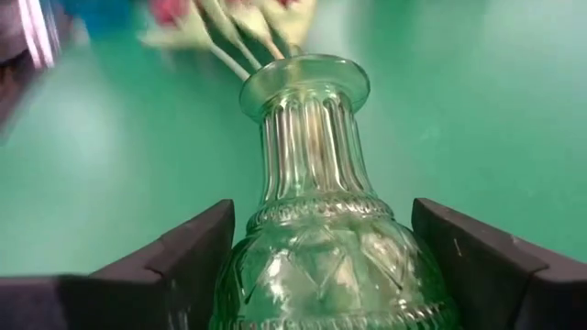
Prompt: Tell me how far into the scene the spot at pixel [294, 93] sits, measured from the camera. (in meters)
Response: That's 0.107 m.

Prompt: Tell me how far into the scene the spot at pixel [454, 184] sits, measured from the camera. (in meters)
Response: That's 0.174 m.

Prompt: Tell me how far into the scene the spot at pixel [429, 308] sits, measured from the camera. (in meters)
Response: That's 0.073 m.

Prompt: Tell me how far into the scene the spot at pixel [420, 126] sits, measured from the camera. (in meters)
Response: That's 0.201 m.

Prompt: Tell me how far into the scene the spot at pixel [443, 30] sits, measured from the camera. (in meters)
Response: That's 0.260 m.

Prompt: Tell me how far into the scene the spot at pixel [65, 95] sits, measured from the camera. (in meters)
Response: That's 0.240 m.

